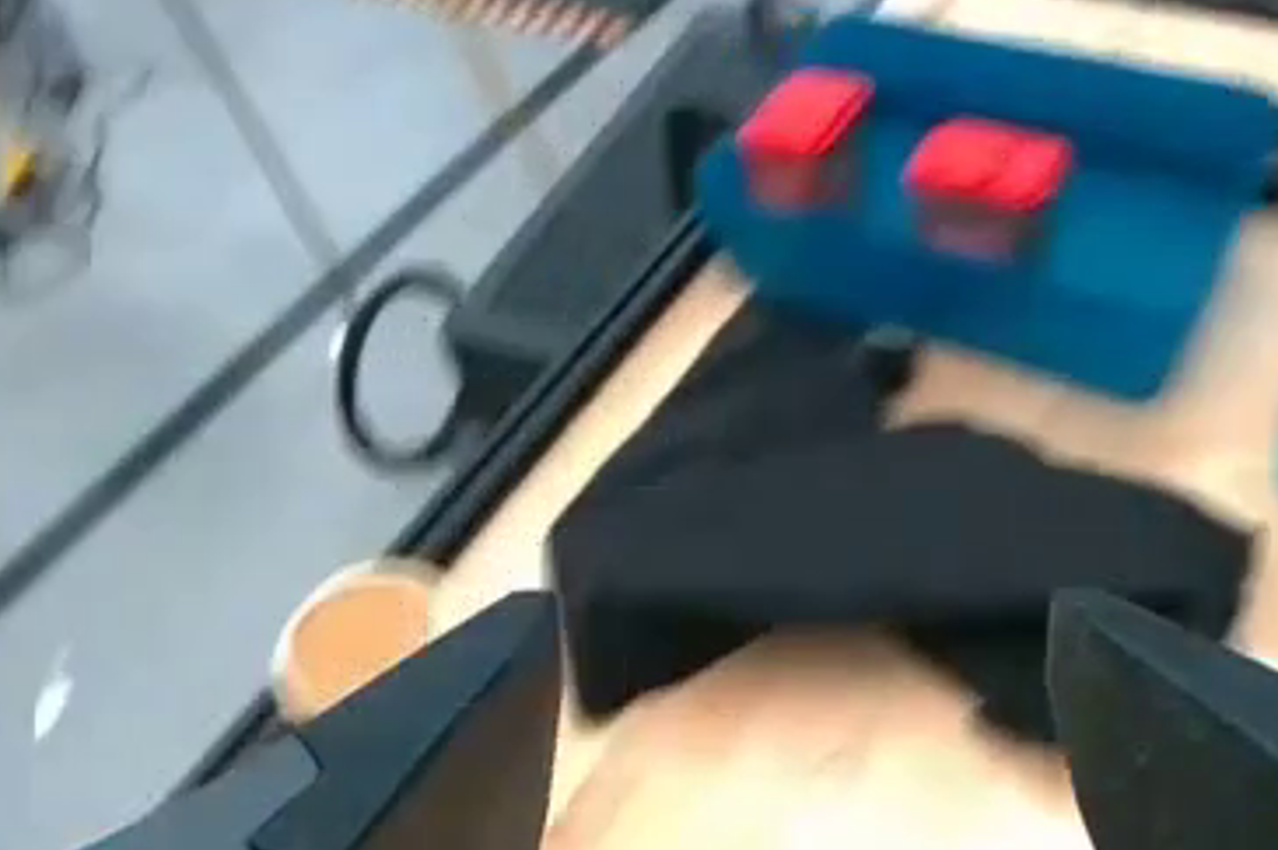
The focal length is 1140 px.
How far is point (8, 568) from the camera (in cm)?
169.0
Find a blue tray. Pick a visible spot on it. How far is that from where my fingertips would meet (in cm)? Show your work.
Where the fingertips would meet: pixel (793, 657), depth ≈ 11.0 cm
Blue tray: pixel (1097, 309), depth ≈ 50.5 cm
Ahead = object depth - fingertip depth = 50.5 - 11.0 = 39.5 cm
Right of the fingertips ≈ 17.2 cm
Down from the fingertips ≈ -8.6 cm
Total distance = √(ahead² + right² + down²) = √(39.5² + 17.2² + (-8.6)²) = 43.9 cm
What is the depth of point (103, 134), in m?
2.462
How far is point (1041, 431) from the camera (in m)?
0.530
